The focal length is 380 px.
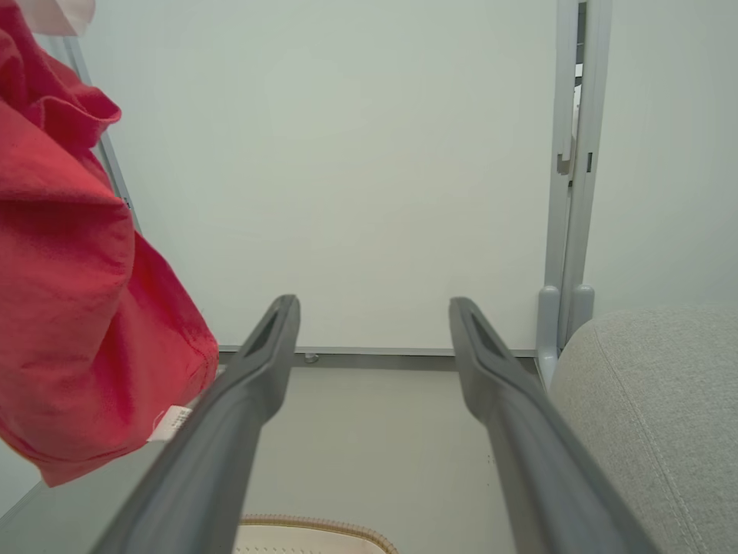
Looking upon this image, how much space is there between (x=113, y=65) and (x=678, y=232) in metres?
1.19

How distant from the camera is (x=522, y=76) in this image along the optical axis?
2.154 feet

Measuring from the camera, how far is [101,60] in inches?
30.66

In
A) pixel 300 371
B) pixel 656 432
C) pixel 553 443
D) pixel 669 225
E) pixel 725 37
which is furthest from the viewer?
pixel 300 371

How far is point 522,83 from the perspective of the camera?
66.0 cm

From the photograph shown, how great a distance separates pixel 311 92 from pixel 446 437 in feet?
2.40

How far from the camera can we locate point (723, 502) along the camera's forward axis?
248 millimetres

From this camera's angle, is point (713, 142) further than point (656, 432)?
Yes

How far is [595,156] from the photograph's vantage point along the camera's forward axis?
2.237ft

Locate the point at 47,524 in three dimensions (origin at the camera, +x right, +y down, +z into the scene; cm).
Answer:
(-60.6, 46.7, 66.8)

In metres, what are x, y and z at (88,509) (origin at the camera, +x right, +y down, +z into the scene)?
(-0.538, 0.448, 0.692)

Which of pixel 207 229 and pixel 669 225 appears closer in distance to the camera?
pixel 669 225

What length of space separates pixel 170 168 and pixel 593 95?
0.88m

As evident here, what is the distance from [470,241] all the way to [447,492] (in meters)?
0.47

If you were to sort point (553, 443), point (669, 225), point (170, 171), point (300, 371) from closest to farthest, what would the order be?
point (553, 443) < point (669, 225) < point (170, 171) < point (300, 371)

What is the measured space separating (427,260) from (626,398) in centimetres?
49.9

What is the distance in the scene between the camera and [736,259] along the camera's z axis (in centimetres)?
69.4

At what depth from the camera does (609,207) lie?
2.324 ft

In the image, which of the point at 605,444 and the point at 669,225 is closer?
the point at 605,444

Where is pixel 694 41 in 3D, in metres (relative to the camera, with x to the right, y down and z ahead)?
(0.522, -0.377, 0.586)

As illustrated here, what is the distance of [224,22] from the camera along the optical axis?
2.314ft

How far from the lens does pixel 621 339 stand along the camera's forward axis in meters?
0.43

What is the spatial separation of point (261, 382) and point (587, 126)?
0.77m
